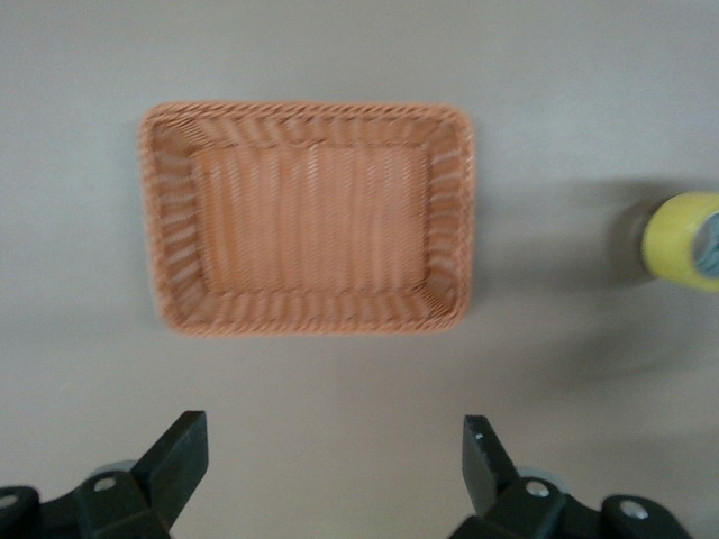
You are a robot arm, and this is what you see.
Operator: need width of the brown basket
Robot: 0.244 metres.
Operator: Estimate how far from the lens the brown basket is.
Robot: 0.517 metres.
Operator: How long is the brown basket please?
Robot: 0.343 metres.
